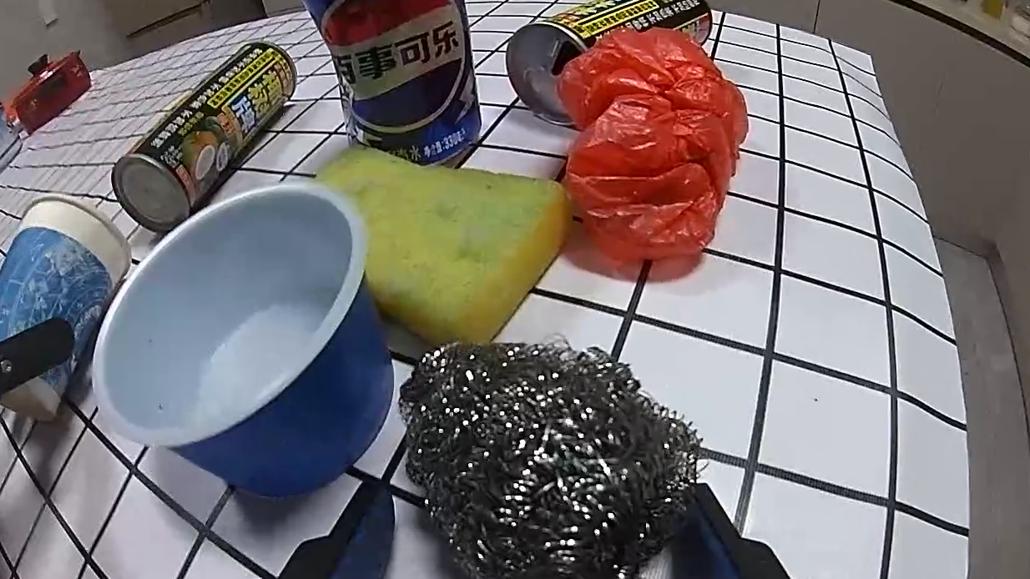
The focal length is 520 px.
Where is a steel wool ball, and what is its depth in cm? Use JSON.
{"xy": [552, 476], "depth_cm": 8.8}
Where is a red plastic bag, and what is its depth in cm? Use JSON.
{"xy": [652, 143], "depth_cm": 15.1}
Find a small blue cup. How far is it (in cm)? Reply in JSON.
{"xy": [243, 334], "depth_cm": 15.8}
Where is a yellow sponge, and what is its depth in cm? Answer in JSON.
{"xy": [460, 251], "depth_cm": 14.9}
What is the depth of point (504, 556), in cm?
8.6
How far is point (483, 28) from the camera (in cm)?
32.5
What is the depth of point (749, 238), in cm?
17.6
